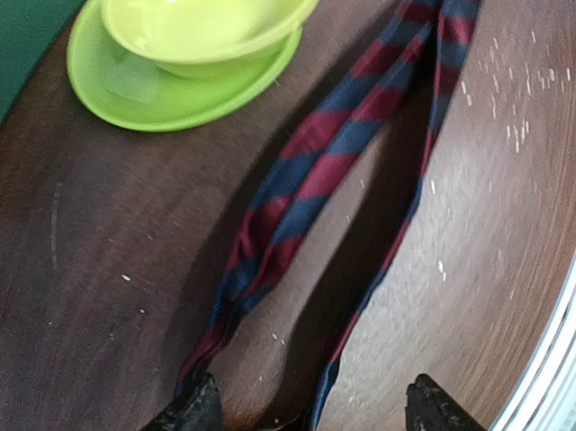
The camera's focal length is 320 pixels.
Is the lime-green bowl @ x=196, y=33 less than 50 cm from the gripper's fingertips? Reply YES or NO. YES
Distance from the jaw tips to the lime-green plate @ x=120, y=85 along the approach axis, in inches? roughly 4 in
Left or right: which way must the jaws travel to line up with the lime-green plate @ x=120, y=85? left
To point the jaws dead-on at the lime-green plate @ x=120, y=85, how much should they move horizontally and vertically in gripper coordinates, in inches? 5 in to the left / 4 in up
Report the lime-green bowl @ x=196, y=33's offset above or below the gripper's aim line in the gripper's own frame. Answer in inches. 5 in up
